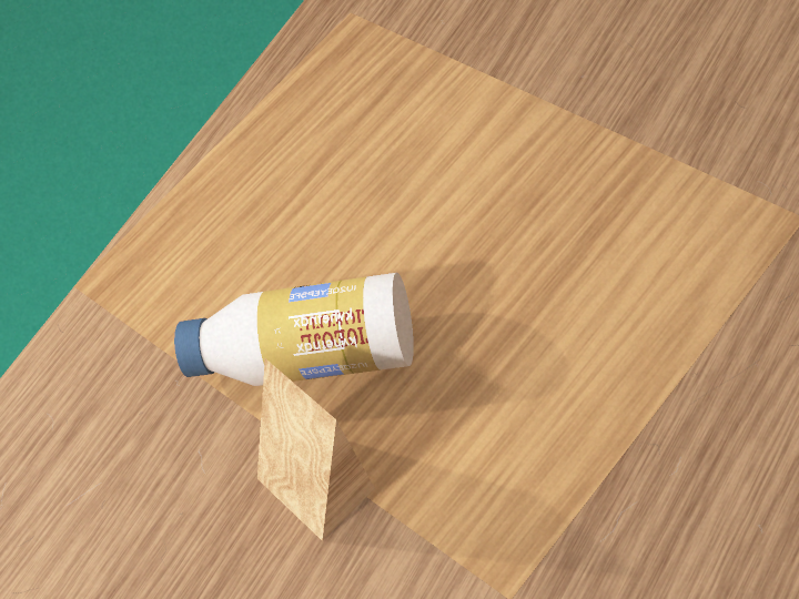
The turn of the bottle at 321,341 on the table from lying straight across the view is 1 deg.
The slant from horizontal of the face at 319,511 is 64 deg.
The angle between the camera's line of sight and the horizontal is 54 deg.
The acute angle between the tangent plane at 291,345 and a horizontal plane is 47 deg.
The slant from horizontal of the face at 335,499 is 90 deg.
